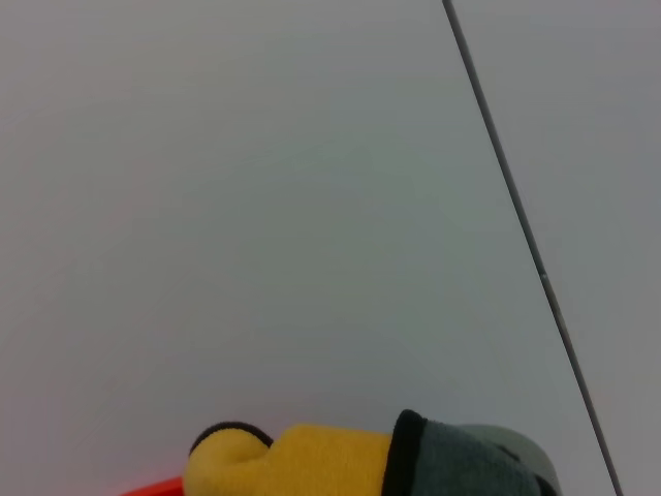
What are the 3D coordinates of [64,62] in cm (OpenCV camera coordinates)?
(-12.8, -9.3, 31.3)

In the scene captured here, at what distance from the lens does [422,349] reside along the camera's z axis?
0.347 meters

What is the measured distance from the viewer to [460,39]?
1.082 ft

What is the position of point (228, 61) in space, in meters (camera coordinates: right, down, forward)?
(-0.048, -0.096, 0.320)

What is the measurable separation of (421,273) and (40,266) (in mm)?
197

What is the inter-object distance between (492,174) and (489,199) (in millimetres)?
14

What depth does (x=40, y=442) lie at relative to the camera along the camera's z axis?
330 millimetres

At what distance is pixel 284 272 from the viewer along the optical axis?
0.333 metres

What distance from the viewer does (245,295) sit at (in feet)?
1.090

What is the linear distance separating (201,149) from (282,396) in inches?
5.44

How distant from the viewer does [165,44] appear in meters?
0.316

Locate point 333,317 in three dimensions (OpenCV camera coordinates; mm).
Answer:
(5, 36, 339)

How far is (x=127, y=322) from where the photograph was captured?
32.8 centimetres

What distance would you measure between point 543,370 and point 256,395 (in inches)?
6.34

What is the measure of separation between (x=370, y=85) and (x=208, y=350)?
16.3cm

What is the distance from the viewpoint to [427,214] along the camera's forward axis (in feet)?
1.108

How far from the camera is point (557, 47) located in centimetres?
33.3

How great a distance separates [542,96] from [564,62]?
21 mm
